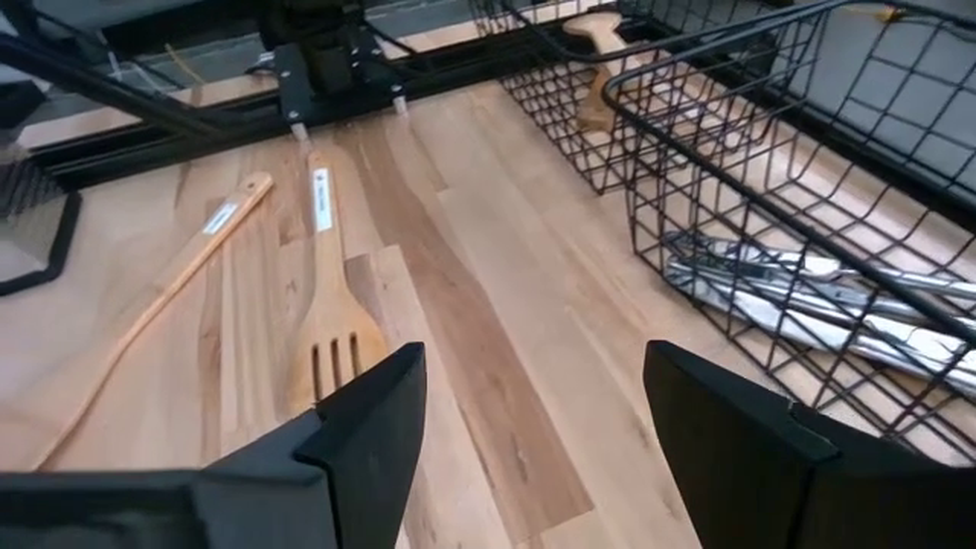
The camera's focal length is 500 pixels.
In the photo, the slotted wooden spatula near <340, 336> is found to the left of the gripper.
With the gripper as reference, the basket near <798, 168> sits to the right.
